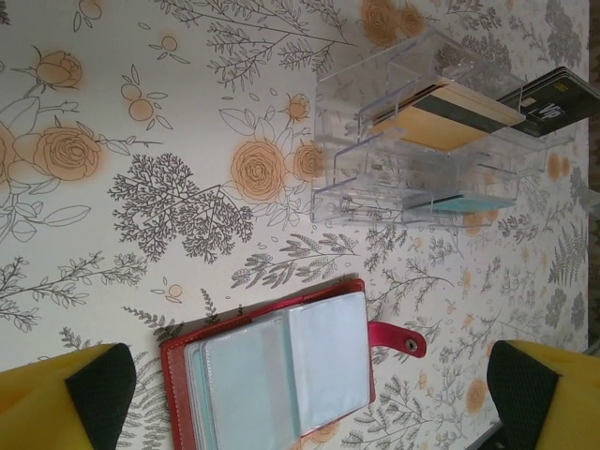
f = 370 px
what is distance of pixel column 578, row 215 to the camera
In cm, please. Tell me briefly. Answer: Pixel column 578, row 215 appears at a camera distance of 56.7 cm.
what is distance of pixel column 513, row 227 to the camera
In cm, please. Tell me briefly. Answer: Pixel column 513, row 227 appears at a camera distance of 44.4 cm.
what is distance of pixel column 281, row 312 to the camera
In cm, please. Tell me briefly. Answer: Pixel column 281, row 312 appears at a camera distance of 24.7 cm.
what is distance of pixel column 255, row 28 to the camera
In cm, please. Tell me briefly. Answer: Pixel column 255, row 28 appears at a camera distance of 23.5 cm.
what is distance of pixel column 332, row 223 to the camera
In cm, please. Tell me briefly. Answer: Pixel column 332, row 223 appears at a camera distance of 27.7 cm.
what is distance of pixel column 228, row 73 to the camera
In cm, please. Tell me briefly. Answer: Pixel column 228, row 73 appears at a camera distance of 22.5 cm.
